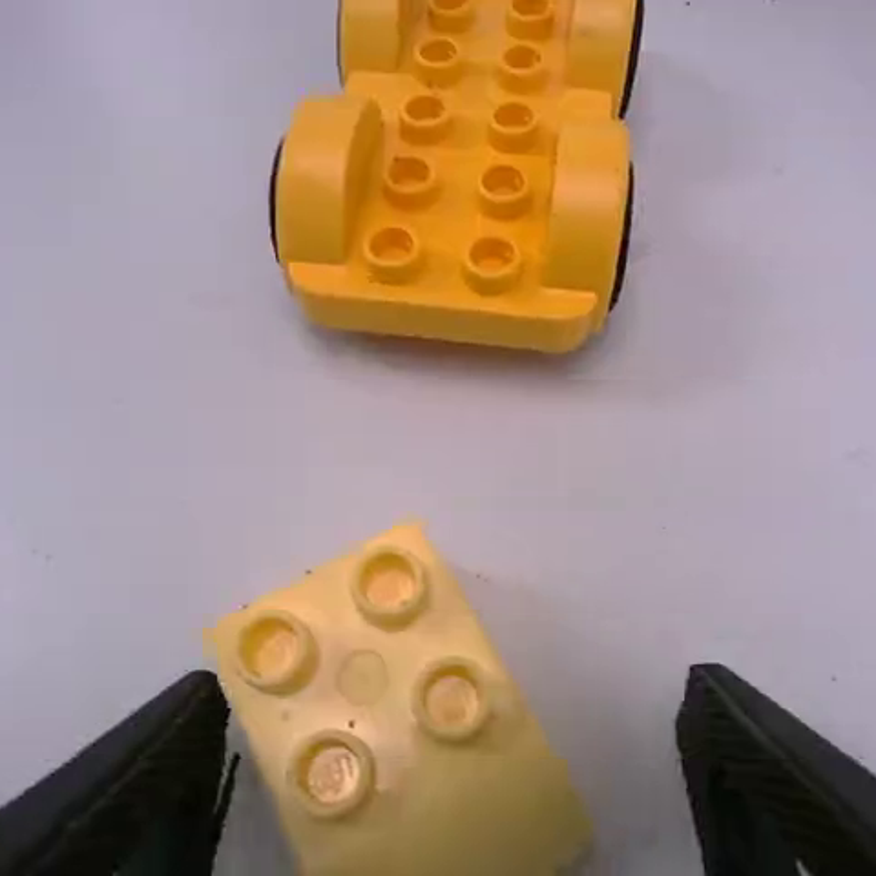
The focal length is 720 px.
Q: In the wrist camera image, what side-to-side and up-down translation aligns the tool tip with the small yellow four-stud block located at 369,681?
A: Translate 1.1 cm left and 0.7 cm up.
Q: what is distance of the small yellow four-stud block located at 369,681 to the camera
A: That's 9.0 cm.
